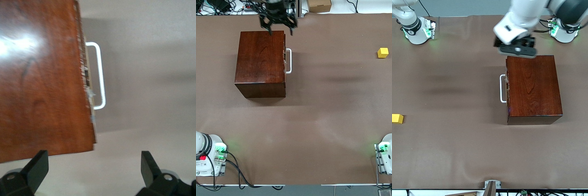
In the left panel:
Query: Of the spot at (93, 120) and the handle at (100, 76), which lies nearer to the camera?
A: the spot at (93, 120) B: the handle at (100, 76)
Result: A
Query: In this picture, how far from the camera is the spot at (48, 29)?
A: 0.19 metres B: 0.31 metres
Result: B
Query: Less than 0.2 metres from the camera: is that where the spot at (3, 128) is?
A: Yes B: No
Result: B
